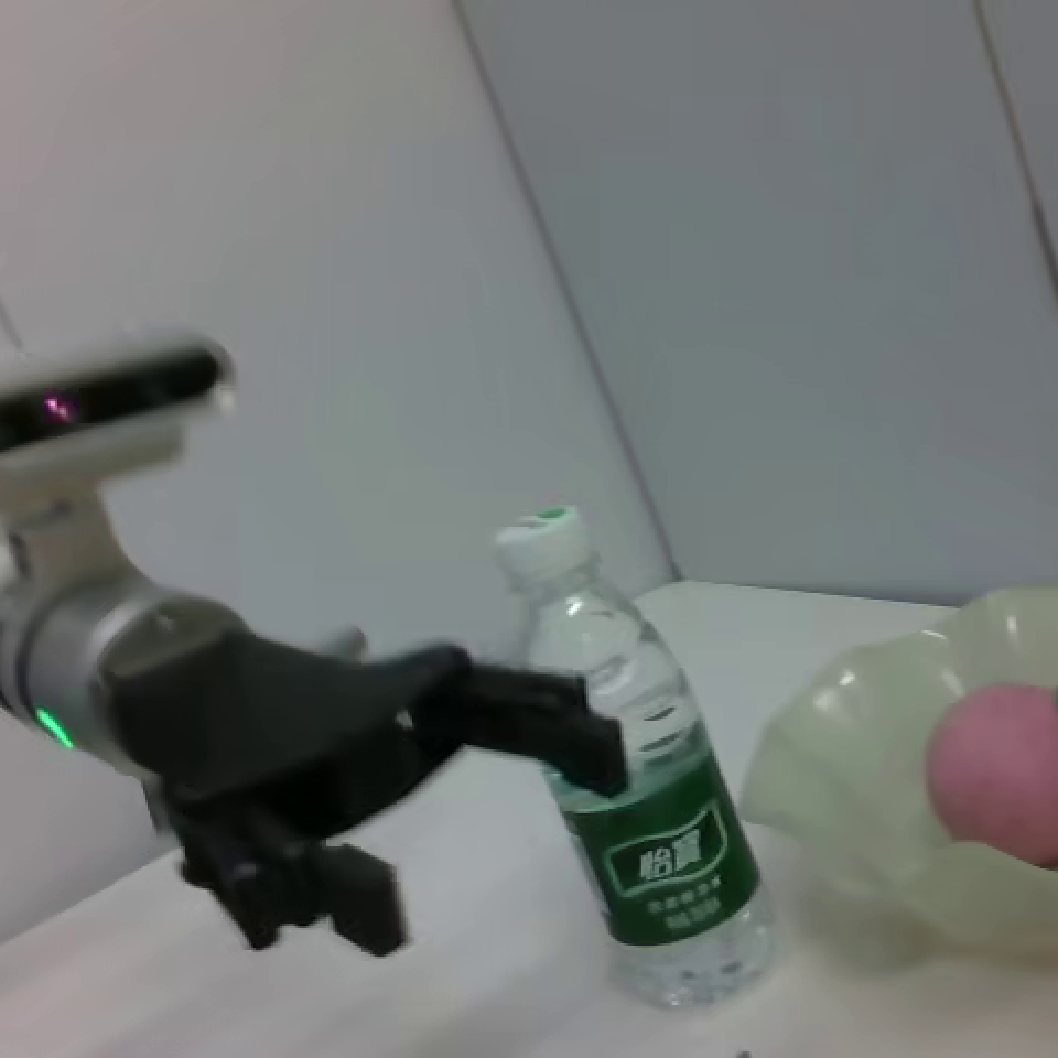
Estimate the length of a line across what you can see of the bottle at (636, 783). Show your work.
Real size ≈ 17.6 cm
Opposite edges: (537, 515), (716, 996)
Size in pixels = sqrt((716 - 537)^2 + (996 - 515)^2) = 513 px
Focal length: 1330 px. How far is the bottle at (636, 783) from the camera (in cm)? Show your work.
Distance from the camera = focal length * real size / size in pixels = 1330 * 17.6 / 513 = 45.6 cm
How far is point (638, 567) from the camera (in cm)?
97.0
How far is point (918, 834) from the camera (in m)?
0.497
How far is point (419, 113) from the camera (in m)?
0.890
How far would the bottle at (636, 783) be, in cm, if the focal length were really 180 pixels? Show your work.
Distance from the camera = focal length * real size / size in pixels = 180 * 17.6 / 513 = 6.2 cm
